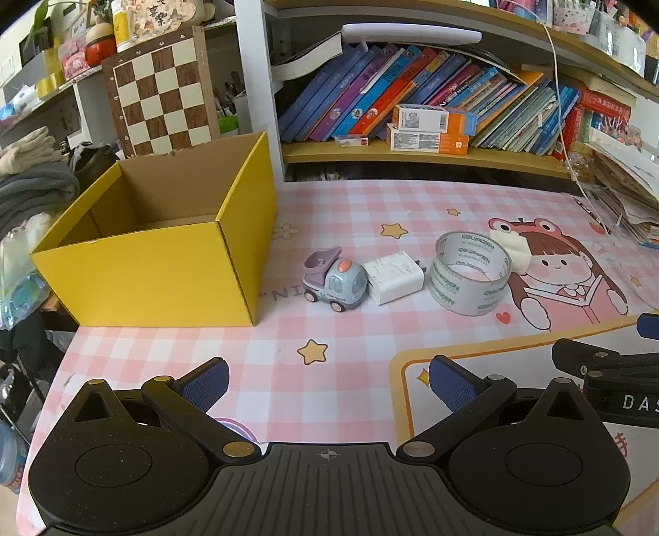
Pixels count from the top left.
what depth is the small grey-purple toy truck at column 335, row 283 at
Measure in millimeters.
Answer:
275 mm
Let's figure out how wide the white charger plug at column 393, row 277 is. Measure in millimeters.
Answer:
55 mm
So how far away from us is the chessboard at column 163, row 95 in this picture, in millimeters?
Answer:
302 mm
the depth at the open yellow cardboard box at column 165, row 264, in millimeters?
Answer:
223 mm
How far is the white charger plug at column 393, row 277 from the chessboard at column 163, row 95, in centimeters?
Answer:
36.8 cm
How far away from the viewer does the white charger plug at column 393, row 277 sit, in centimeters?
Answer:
28.5 cm
